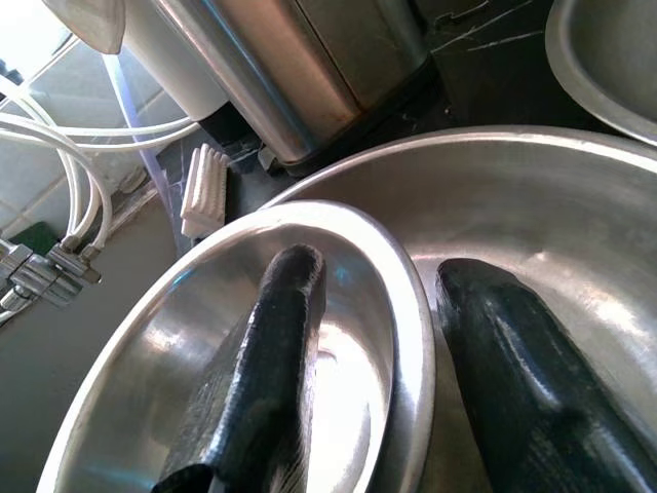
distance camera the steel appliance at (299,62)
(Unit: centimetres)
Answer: 20.7 centimetres
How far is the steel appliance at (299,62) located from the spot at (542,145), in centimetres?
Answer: 13.5 centimetres
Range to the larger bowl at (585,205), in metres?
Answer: 0.112 metres
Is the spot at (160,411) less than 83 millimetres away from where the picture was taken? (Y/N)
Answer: N
